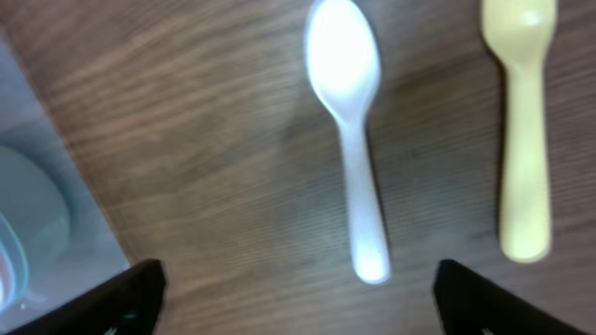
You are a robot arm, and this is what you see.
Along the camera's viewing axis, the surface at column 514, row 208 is 149 mm out.
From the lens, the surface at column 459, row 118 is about 145 mm away.
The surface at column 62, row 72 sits 187 mm from the camera.
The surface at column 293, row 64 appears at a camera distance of 153 mm.
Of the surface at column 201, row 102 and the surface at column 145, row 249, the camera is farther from the surface at column 145, row 249.
